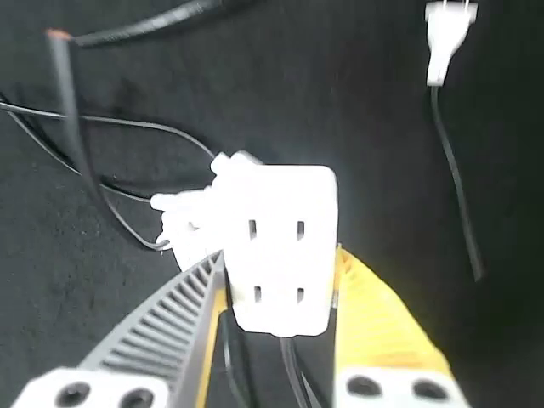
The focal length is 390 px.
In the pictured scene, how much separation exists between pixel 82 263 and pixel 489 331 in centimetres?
28.0

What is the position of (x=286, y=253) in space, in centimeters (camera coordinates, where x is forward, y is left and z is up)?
(11.7, -0.7, -1.7)

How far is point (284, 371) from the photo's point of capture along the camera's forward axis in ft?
0.914

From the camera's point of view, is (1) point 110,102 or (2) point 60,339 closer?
(1) point 110,102

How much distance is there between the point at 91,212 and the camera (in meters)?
0.261

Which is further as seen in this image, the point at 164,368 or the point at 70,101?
the point at 70,101

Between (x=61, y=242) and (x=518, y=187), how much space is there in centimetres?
29.7

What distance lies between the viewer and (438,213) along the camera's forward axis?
0.240 metres

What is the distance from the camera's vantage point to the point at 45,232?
26.8 centimetres

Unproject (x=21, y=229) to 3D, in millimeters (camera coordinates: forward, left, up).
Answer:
(268, 167, -21)

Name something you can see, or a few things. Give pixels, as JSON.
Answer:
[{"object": "white outlet block", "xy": [281, 212]}]

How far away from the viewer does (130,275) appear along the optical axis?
0.270m

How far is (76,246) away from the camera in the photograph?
268mm

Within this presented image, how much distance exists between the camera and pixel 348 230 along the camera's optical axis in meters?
0.248

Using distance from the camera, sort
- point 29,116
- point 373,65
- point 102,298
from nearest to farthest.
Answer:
point 373,65 < point 29,116 < point 102,298

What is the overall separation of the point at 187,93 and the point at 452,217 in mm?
180

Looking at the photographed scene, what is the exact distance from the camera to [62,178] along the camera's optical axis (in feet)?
0.841

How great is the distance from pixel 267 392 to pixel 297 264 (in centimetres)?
20.7
